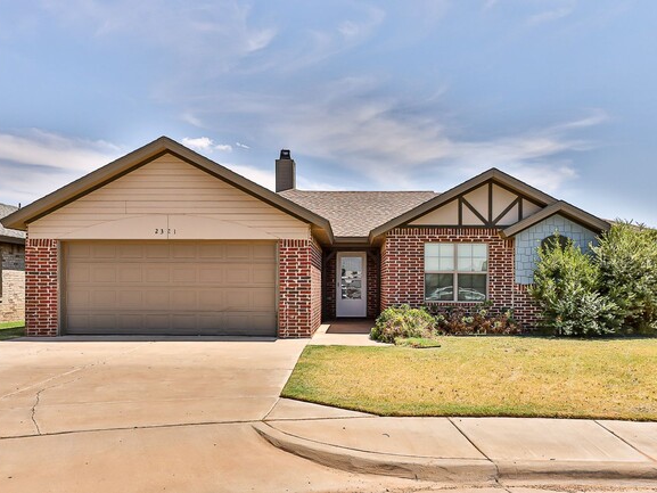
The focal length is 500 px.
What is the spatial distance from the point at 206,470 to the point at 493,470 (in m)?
2.48

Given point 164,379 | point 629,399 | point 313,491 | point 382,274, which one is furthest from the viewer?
point 382,274

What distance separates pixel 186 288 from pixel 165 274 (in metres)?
0.66

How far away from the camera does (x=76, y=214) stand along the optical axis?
43.2 ft

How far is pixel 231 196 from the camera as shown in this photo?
1304cm

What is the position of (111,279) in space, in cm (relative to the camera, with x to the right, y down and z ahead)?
(-580, 88, 1348)

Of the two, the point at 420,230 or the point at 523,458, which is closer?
the point at 523,458

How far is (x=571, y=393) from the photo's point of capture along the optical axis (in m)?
6.81

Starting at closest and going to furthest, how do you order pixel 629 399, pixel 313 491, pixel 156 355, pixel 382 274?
pixel 313 491, pixel 629 399, pixel 156 355, pixel 382 274

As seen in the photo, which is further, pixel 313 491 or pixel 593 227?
pixel 593 227

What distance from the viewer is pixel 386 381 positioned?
7.51 metres

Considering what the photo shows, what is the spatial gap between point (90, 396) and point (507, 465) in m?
5.37

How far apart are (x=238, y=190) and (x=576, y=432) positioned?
9814 mm

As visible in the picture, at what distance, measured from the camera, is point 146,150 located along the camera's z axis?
12660 mm

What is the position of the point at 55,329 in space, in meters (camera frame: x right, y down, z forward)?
(-7.12, 2.17, 13.19)

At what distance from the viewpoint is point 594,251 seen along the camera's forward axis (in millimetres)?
14187

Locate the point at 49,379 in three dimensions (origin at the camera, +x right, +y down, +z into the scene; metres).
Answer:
(-4.35, 2.08, 7.90)

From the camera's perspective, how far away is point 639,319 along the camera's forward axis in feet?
45.8

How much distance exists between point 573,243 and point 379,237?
565 cm

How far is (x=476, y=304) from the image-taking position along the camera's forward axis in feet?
48.4

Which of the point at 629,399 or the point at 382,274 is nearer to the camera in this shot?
the point at 629,399

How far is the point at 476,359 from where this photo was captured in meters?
9.51

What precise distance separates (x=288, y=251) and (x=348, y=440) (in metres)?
8.32
